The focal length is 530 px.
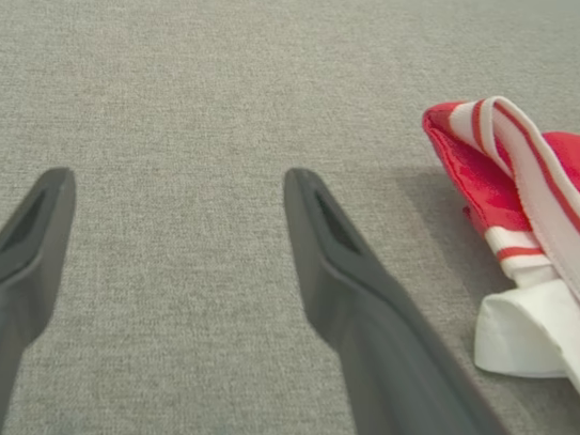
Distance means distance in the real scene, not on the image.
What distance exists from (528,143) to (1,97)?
0.224 meters

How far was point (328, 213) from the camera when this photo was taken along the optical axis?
0.321 feet

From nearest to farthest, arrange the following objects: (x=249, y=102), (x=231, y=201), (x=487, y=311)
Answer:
(x=487, y=311), (x=231, y=201), (x=249, y=102)

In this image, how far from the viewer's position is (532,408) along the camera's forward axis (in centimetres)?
20.2

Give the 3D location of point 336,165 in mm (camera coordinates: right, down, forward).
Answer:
(21, -25, 250)

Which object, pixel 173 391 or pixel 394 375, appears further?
pixel 173 391

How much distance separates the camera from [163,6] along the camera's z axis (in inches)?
12.79

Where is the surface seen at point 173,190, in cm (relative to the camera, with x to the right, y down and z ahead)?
(-4.7, -1.1, 21.5)

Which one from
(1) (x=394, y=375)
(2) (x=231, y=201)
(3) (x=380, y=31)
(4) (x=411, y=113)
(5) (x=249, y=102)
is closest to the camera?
(1) (x=394, y=375)

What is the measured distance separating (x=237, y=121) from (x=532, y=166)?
0.122 metres

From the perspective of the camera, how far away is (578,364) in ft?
0.605

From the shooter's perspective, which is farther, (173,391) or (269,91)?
(269,91)

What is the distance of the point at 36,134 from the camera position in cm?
21.5

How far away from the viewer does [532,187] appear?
210 millimetres

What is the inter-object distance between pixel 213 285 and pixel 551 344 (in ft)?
0.357

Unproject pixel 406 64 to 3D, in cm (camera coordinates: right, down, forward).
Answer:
(6.9, -9.3, 32.7)

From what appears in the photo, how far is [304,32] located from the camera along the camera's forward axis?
0.333 metres

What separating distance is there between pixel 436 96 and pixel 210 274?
0.590 ft

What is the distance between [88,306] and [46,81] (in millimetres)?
131

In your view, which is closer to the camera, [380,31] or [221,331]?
[221,331]

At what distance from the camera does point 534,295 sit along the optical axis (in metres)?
0.197

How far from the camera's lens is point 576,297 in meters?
0.200

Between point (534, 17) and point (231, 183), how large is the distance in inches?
13.17
